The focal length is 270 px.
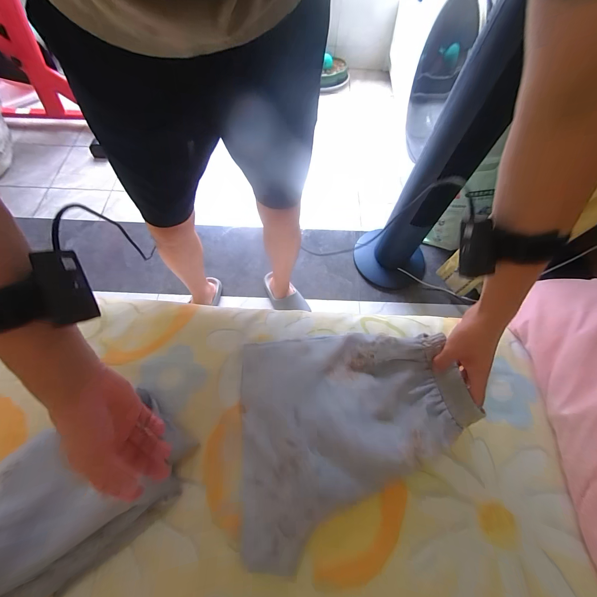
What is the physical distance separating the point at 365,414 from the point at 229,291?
2.557 feet

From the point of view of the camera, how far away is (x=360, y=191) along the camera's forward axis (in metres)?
1.91

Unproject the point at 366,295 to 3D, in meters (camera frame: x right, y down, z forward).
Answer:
(0.271, -0.011, 1.080)

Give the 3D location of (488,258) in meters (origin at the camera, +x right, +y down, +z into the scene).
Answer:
(0.224, -0.047, 0.322)

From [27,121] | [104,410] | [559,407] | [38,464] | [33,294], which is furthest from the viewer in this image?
[27,121]

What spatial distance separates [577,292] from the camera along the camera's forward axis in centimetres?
53.4

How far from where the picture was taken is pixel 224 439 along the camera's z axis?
0.44m

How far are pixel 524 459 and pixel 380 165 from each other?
1801 millimetres

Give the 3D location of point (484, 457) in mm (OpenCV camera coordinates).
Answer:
(313, 267, 457)

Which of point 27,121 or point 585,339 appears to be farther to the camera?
point 27,121

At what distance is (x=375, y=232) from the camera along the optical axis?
114.7cm

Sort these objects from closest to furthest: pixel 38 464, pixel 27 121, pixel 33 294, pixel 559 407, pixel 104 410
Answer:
pixel 33 294 < pixel 104 410 < pixel 38 464 < pixel 559 407 < pixel 27 121

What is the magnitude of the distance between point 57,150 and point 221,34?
5.470 feet

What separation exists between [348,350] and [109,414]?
36.2cm

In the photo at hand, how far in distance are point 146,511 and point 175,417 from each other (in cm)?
12.7

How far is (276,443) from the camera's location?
1.371 feet

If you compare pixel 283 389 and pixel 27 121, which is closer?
pixel 283 389

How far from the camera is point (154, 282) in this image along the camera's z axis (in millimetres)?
1064

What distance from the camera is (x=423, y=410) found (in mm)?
428

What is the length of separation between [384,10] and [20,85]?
219.9 centimetres

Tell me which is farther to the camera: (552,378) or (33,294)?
(552,378)

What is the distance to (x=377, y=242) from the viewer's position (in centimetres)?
111.2

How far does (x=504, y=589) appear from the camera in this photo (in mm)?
403
